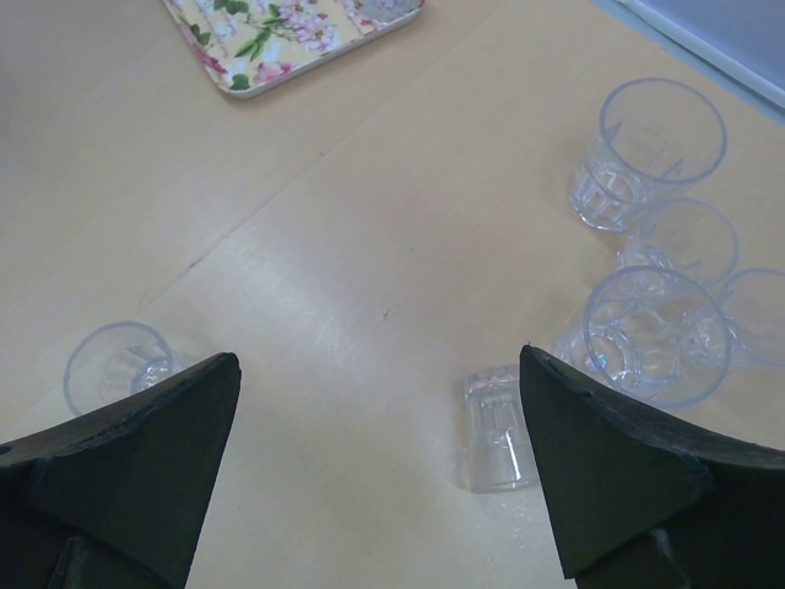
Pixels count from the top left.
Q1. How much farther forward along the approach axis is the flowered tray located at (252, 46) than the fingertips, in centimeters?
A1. The flowered tray located at (252, 46) is 38.4 cm ahead.

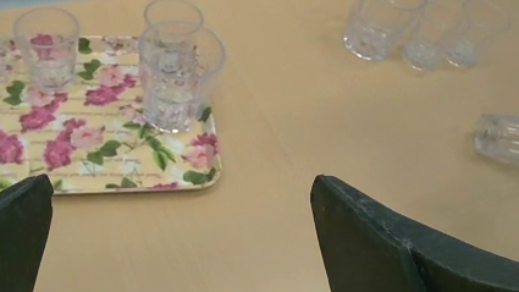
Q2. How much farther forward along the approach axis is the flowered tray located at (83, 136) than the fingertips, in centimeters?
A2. The flowered tray located at (83, 136) is 21.9 cm ahead.

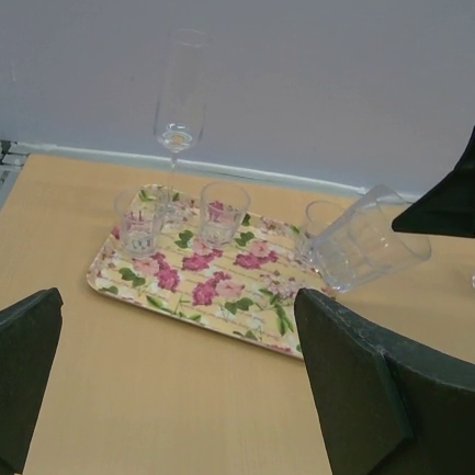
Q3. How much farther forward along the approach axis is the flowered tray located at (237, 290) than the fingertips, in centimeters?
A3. The flowered tray located at (237, 290) is 21.6 cm ahead.

